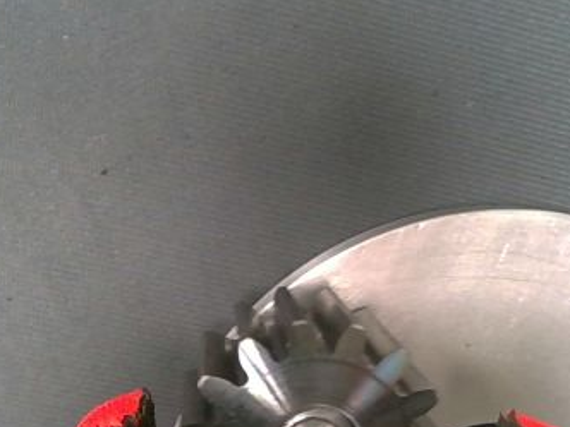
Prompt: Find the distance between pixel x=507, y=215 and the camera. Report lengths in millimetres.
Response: Approximately 126 millimetres.

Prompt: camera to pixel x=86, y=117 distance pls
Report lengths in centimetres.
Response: Approximately 12.4 centimetres.

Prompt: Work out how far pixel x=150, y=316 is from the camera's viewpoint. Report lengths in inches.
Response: Approximately 5.1 inches.

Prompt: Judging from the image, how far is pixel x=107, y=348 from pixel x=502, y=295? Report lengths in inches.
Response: Approximately 3.0 inches.

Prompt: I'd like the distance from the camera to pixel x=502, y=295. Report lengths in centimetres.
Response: Approximately 12.8 centimetres.

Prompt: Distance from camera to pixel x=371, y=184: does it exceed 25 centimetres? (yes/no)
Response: No.

